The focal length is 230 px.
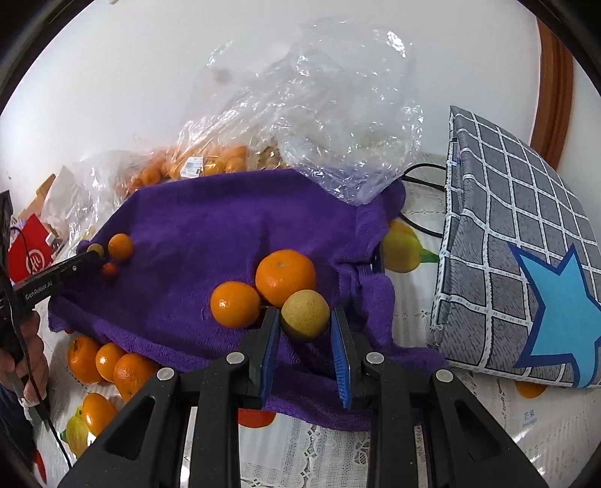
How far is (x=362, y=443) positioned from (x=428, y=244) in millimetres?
172

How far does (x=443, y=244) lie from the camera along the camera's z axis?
0.162m

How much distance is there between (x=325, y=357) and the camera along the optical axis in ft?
0.391

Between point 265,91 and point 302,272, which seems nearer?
point 302,272

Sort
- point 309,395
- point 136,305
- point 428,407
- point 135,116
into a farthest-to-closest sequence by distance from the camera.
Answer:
point 135,116 > point 136,305 > point 309,395 > point 428,407

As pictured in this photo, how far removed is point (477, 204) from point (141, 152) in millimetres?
565

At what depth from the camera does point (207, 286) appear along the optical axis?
6.97 inches

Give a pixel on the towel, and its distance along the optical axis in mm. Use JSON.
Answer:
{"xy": [210, 218], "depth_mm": 248}

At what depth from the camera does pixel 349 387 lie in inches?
2.61

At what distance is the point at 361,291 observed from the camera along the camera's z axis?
14.8 cm

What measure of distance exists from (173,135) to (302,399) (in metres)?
0.517

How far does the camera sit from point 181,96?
0.322 meters

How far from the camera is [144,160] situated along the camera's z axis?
1.124 ft

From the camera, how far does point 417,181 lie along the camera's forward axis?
0.253m

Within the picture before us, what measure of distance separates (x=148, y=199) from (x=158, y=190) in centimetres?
2.3

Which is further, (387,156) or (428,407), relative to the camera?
(387,156)

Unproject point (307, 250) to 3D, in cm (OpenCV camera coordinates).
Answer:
(0.2, -0.3, 19.2)

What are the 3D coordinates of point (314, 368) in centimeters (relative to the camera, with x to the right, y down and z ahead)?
(0.5, 6.3, 11.6)

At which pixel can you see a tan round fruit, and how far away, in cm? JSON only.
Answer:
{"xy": [305, 314], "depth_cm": 11.0}

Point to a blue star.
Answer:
(526,263)
